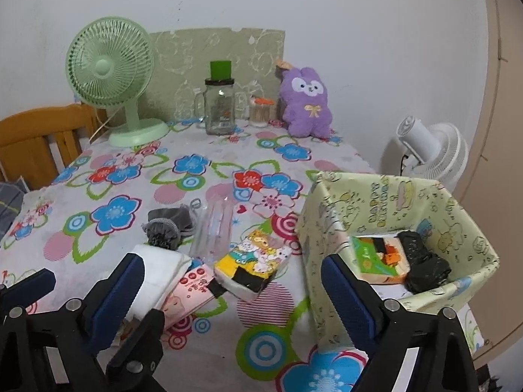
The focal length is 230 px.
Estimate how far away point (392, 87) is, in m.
0.603
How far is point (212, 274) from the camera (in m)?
0.234
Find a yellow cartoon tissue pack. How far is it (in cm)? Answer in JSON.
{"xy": [252, 264], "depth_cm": 22.3}
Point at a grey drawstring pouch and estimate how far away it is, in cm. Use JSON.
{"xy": [168, 227], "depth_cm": 25.2}
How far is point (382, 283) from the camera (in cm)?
19.7
